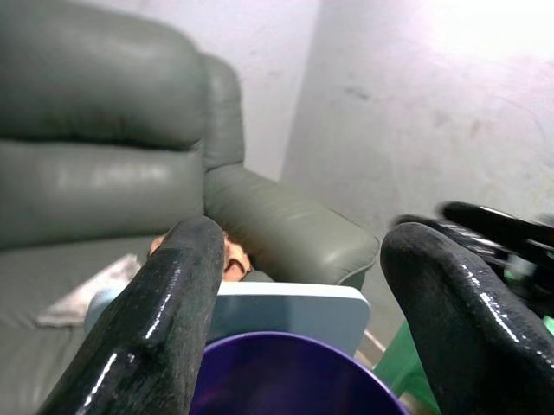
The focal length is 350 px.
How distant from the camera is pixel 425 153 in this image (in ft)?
3.448

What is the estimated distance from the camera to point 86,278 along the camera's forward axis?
74.3 centimetres

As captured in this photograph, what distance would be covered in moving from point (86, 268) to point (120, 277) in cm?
9.6

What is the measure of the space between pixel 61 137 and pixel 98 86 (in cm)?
15.5

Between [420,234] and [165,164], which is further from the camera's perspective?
[165,164]

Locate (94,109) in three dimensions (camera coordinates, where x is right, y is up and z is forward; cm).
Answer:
(-45.9, 24.0, 86.2)

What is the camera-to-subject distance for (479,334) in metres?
0.062

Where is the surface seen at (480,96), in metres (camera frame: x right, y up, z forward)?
(0.529, 0.291, 0.921)

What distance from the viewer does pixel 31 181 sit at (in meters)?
0.824

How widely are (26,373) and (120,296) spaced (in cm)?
60.5

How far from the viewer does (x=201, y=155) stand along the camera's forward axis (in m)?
1.075

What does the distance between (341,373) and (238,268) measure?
42.0 cm

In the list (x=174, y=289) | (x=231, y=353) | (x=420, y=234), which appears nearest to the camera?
(x=174, y=289)

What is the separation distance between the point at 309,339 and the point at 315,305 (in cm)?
4.6

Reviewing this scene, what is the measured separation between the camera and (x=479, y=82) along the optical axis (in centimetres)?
92.3

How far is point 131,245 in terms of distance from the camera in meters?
0.878

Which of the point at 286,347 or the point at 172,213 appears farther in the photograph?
the point at 172,213

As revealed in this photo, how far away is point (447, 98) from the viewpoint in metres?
0.993

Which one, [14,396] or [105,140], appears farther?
[105,140]

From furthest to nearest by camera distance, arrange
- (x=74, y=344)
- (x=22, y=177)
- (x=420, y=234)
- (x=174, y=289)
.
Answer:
(x=22, y=177), (x=74, y=344), (x=420, y=234), (x=174, y=289)

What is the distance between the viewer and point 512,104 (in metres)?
0.861

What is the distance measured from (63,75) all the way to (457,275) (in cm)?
98.8

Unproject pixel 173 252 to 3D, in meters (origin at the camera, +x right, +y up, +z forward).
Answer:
(-0.023, -0.010, 0.077)
